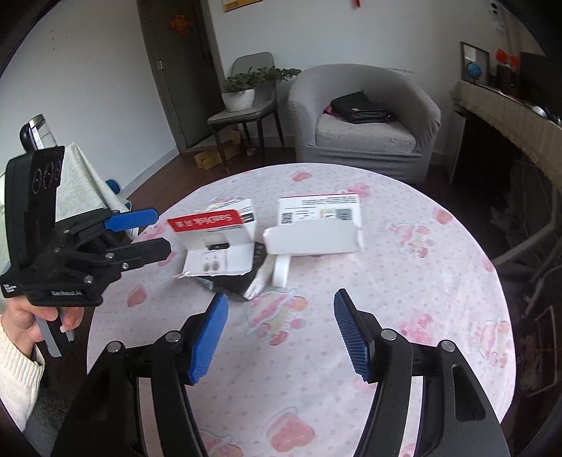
[INFO] deeper of the potted plant and the spot at x=132, y=135: spot at x=132, y=135
